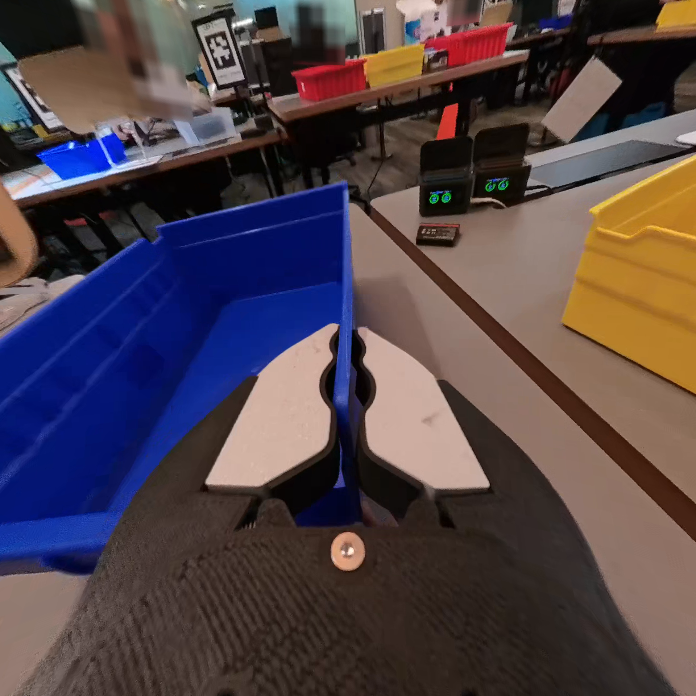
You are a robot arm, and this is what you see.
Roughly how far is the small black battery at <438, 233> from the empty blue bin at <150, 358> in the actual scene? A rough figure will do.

It comes to 37cm.

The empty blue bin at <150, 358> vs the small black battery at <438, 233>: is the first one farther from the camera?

No

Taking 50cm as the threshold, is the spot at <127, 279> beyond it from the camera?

No

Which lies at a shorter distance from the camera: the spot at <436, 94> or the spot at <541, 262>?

The spot at <541, 262>, I think.

